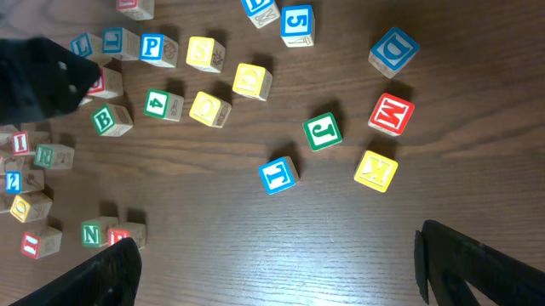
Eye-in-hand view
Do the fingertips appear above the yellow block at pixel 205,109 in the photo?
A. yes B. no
B
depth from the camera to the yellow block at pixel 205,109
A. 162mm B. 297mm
B
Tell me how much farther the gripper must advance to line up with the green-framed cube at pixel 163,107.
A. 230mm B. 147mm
A
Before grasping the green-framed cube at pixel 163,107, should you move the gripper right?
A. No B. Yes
A
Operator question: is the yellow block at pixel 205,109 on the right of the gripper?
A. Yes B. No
B
